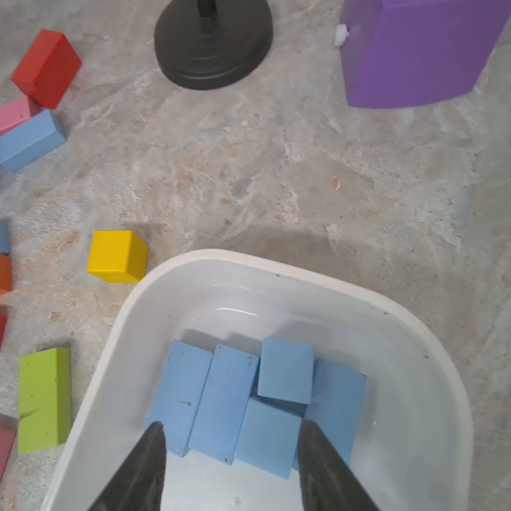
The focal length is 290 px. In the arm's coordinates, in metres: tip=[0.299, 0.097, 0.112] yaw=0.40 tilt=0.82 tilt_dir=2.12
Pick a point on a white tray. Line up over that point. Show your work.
White tray: pixel (213, 297)
Where the gripper would land: (252, 413)
Offset right in the picture ≈ -0.027 m
Offset up in the picture ≈ 0.067 m
Picture right, in the arm's axes = (cos(yaw), sin(yaw)) = (cos(0.40), sin(0.40)) = (0.921, 0.389)
Picture up, in the arm's axes = (-sin(yaw), cos(yaw)) = (-0.389, 0.921)
Move = offset right × picture right + offset up × picture up = -0.027 × (0.921, 0.389) + 0.067 × (-0.389, 0.921) = (-0.051, 0.051) m
Target = tip + move = (0.299, 0.097) + (-0.051, 0.051) = (0.248, 0.148) m
Length of the move = √((-0.051)² + 0.051²) = 0.072 m
Lined up before the move (within 0.02 m)? 0.072 ≥ 0.02, so no
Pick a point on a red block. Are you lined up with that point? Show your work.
Red block: pixel (49, 66)
Where the gripper would land: (252, 413)
Offset right in the picture ≈ -0.191 m
Offset up in the picture ≈ 0.282 m
Picture right, in the arm's axes = (cos(yaw), sin(yaw)) = (cos(0.40), sin(0.40)) = (0.921, 0.389)
Picture up, in the arm's axes = (-sin(yaw), cos(yaw)) = (-0.389, 0.921)
Move = offset right × picture right + offset up × picture up = -0.191 × (0.921, 0.389) + 0.282 × (-0.389, 0.921) = (-0.286, 0.185) m
Target = tip + move = (0.299, 0.097) + (-0.286, 0.185) = (0.013, 0.282) m
Length of the move = √((-0.286)² + 0.185²) = 0.341 m
Lined up (within 0.02 m)? 0.341 ≥ 0.02, so no
